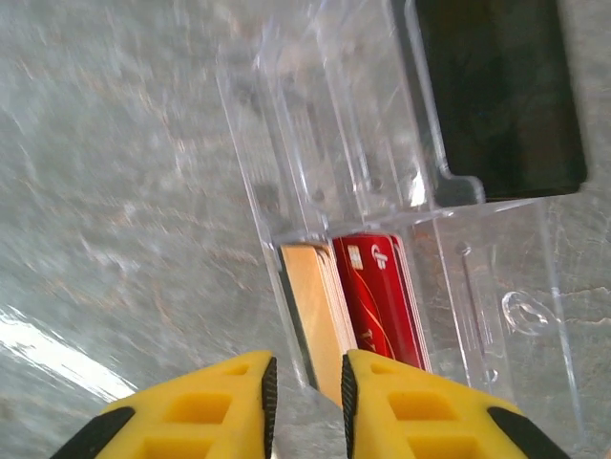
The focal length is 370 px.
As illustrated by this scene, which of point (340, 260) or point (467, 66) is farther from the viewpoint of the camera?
point (340, 260)

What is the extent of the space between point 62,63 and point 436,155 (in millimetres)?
198

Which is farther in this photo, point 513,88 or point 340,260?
point 340,260

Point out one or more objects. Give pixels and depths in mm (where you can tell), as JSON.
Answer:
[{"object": "clear tray", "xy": [248, 124]}, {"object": "thick black block", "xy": [500, 95], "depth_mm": 122}, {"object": "red card", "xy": [377, 296], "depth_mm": 169}]

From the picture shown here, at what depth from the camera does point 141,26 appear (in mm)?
202

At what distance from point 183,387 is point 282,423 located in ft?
0.600

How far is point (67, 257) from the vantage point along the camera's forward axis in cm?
20.5

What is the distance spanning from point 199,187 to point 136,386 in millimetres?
121

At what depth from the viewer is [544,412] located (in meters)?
0.256

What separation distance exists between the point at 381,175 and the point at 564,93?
122 mm

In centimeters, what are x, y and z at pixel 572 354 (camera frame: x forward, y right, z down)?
(25.6, 18.3, 8.9)

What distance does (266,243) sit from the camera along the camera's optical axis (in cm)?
21.9

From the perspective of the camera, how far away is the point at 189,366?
0.717 feet

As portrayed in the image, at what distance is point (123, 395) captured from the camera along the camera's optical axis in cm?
21.4

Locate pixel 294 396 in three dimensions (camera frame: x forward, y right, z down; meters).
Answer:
(0.229, -0.009, 0.105)

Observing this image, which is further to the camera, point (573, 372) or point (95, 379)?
point (573, 372)

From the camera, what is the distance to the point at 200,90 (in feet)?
0.685

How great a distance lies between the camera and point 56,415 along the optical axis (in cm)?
21.0
